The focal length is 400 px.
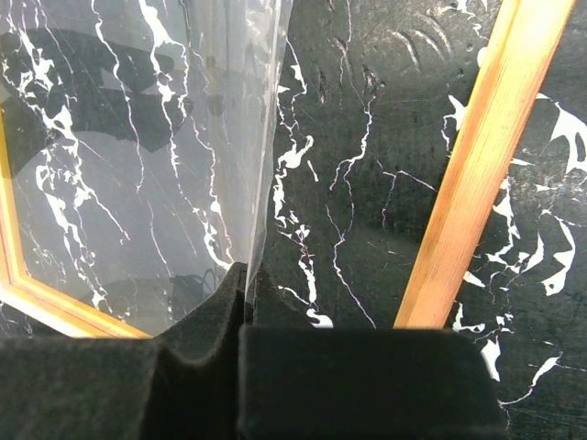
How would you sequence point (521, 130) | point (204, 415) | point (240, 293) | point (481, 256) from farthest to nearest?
point (481, 256) > point (521, 130) > point (240, 293) > point (204, 415)

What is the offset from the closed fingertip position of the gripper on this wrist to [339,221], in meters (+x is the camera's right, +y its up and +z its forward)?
(0.040, 0.018, 0.056)

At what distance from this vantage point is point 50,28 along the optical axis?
0.755ft

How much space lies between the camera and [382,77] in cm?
17.4

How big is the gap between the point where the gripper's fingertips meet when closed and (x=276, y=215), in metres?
0.072

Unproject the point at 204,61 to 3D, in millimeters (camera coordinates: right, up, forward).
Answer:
(-46, 81, 202)

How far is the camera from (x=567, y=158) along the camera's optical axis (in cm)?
16.0

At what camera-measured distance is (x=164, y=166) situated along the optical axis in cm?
23.4

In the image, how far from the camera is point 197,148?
0.221 metres

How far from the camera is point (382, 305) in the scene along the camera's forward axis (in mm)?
212

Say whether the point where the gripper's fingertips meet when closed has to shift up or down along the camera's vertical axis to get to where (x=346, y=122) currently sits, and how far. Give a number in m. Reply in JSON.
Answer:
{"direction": "up", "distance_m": 0.064}

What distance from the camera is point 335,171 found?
0.643ft

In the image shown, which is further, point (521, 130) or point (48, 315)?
point (48, 315)

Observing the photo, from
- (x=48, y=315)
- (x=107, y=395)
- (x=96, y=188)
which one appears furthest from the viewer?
(x=48, y=315)

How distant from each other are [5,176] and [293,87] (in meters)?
0.244

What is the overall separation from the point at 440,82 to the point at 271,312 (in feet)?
0.411

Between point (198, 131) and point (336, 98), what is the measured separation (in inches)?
3.12

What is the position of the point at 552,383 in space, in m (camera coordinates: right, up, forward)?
(0.122, -0.077, 0.193)

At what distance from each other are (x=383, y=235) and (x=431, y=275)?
1.13 inches

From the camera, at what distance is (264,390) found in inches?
1.21

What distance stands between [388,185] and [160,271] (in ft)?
0.536

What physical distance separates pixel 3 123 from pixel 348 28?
0.256 meters

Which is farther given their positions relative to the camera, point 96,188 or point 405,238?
point 96,188

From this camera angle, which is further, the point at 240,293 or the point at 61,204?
the point at 61,204

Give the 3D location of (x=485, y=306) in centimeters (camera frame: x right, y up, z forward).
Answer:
(9.0, -4.1, 19.2)

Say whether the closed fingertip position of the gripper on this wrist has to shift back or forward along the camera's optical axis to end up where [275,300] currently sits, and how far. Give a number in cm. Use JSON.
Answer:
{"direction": "back", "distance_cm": 4.6}

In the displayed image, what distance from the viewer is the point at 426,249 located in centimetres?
18.9
